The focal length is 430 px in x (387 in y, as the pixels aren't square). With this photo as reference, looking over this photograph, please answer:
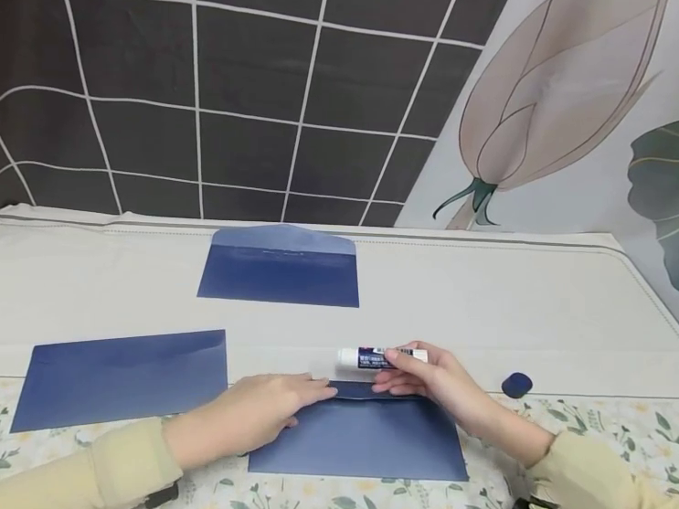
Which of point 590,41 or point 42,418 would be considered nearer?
point 42,418

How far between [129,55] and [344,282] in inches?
15.69

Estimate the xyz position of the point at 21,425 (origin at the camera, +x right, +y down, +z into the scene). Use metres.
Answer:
(-0.319, 0.190, 0.401)

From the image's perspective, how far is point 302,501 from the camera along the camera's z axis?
0.399 meters

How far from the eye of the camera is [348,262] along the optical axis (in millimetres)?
638

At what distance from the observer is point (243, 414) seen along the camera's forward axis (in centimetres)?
36.8

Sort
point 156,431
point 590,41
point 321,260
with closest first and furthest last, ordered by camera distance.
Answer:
point 156,431 < point 590,41 < point 321,260

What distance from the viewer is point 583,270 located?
68.5 cm

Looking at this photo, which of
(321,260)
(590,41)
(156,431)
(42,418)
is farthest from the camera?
(321,260)

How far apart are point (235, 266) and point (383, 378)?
0.888 feet

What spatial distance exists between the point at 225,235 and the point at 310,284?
0.160 m

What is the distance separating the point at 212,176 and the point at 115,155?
0.129 meters

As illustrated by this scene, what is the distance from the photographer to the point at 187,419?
34.9 cm

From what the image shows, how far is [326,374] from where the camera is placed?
1.623 feet

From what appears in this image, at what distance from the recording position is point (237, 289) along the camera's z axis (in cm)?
57.2

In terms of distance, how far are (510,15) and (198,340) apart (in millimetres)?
522

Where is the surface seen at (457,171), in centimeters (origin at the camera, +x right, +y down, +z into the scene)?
(17.0, -13.3, 64.1)

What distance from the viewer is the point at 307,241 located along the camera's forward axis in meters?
0.657

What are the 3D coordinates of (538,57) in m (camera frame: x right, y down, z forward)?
(0.224, -0.247, 0.511)

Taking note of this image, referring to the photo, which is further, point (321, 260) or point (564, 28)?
point (321, 260)

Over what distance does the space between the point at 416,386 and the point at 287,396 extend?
0.157 meters

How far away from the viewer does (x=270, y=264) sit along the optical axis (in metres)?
0.615
